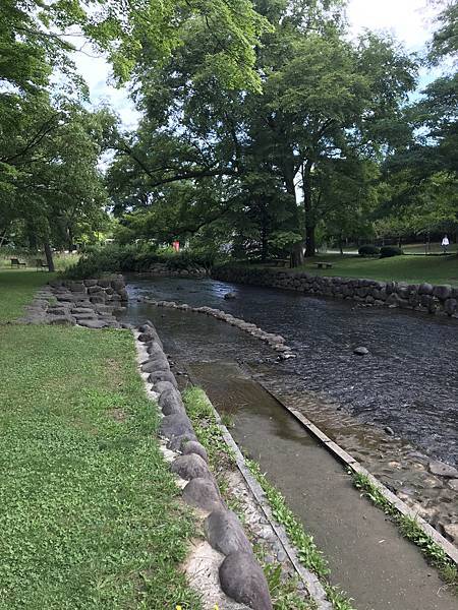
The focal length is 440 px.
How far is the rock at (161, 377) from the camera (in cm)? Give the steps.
Edge pixels: (149, 377), (176, 382)
True size ≈ 32.0 cm
Apparent size = √((176 − 149)² + (382 − 377)²) = 27 px
Distance from the camera = focal length × true size / apparent size = 440 × 32.0 / 27 = 521.5 cm
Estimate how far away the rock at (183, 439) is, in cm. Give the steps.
Edge pixels: (169, 449), (192, 433)
True size ≈ 21.3 cm
Apparent size = √((192 − 169)² + (449 − 433)²) = 28 px
Distance from the camera = focal length × true size / apparent size = 440 × 21.3 / 28 = 334.7 cm
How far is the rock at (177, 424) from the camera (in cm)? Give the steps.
Edge pixels: (160, 427), (193, 427)
True size ≈ 27.4 cm
Apparent size = 193 − 160 = 33 px
Distance from the camera = focal length × true size / apparent size = 440 × 27.4 / 33 = 365.3 cm
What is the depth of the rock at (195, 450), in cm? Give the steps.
Edge pixels: (182, 448), (208, 458)
True size ≈ 20.1 cm
Apparent size = √((208 − 182)² + (458 − 448)²) = 28 px
Distance from the camera = focal length × true size / apparent size = 440 × 20.1 / 28 = 315.9 cm
